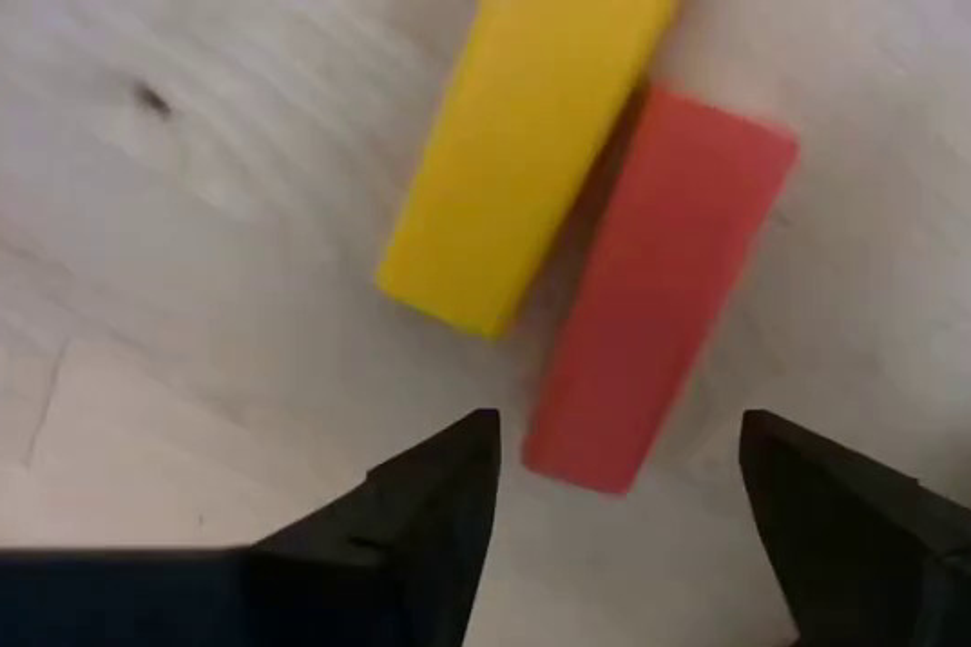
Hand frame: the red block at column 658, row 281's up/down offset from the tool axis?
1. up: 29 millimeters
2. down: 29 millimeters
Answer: 1
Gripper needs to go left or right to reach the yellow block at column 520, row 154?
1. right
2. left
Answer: 2
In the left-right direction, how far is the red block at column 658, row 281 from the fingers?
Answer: right: 4 millimeters
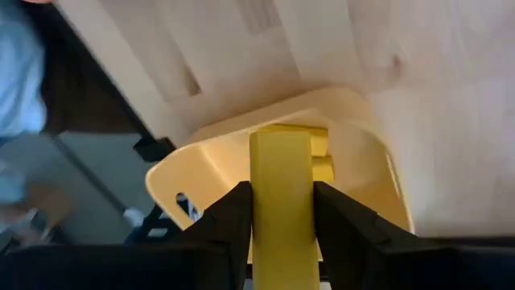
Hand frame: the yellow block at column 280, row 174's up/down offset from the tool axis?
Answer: up: 11 millimeters
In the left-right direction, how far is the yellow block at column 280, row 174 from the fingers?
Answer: left: 3 millimeters
